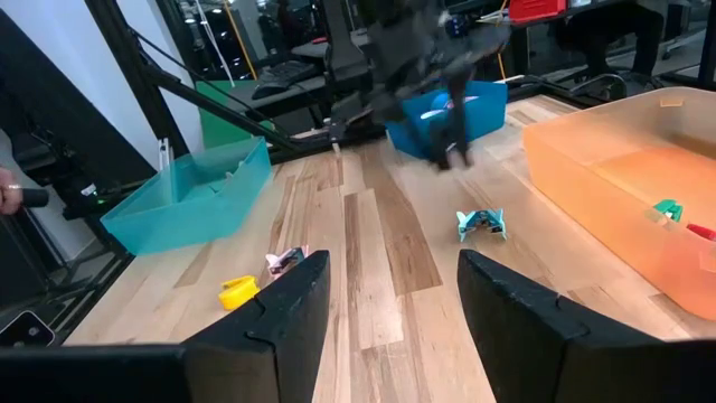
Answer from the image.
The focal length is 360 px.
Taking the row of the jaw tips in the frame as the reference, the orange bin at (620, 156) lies above it.
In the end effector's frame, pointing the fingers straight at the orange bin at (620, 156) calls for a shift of 0.299 m to the right and 0.044 m down.
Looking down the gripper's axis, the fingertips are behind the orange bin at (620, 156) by 0.333 m.
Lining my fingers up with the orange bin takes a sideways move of 0.299 m to the right.
